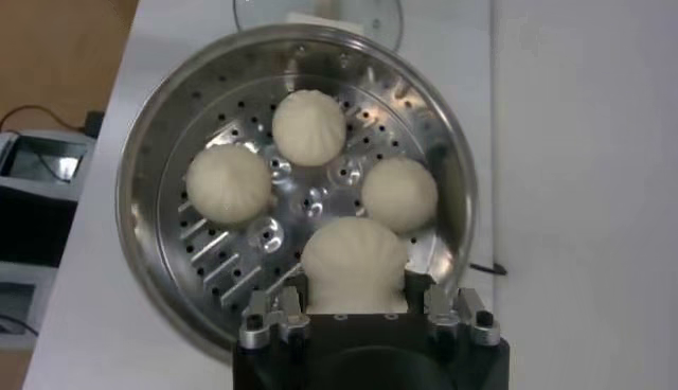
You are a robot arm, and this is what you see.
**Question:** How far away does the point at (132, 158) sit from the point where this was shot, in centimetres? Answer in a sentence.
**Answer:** The z-distance from the camera to the point at (132, 158) is 27.6 cm.

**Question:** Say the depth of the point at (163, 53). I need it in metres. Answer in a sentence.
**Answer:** Along the camera's viewing axis, the point at (163, 53) is 0.536 m out.

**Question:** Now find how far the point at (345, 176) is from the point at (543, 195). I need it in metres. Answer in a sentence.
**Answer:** The distance of the point at (543, 195) from the point at (345, 176) is about 0.383 m.

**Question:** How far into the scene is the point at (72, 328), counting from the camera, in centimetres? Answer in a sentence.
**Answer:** The range from the camera to the point at (72, 328) is 42.7 cm.

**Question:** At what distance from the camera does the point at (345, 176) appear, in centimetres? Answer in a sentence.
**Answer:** In this image, the depth of the point at (345, 176) is roughly 37.0 cm.

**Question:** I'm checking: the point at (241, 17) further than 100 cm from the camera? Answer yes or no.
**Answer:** no

